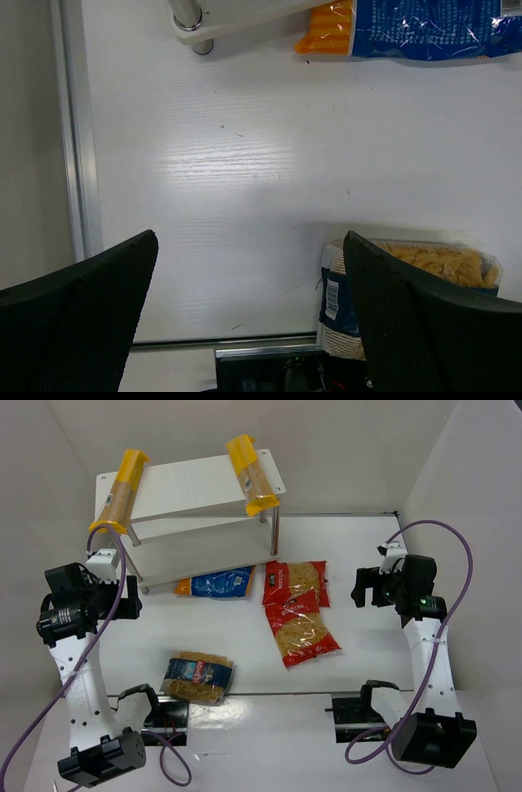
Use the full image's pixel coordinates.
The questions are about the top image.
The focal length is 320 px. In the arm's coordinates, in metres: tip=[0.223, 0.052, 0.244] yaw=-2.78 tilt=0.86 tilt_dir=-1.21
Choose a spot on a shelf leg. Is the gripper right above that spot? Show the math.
Shelf leg: at (193, 18)
Going straight down, the gripper lands at: (257, 208)
Offset right in the picture ≈ -0.059 m
Offset up in the picture ≈ 0.178 m
Picture right, in the arm's axes = (cos(yaw), sin(yaw)) = (cos(-2.78), sin(-2.78)) = (-0.935, -0.354)
Picture up, in the arm's axes = (-sin(yaw), cos(yaw)) = (0.354, -0.935)
Move = offset right · picture right + offset up · picture up = -0.059 · (-0.935, -0.354) + 0.178 · (0.354, -0.935) = (0.118, -0.146) m
Target = tip + move = (0.223, 0.052) + (0.118, -0.146) = (0.341, -0.094) m
Distance to move = √(0.118² + (-0.146)²) = 0.188 m
Lined up (within 0.02 m)? 0.188 ≥ 0.02, so no
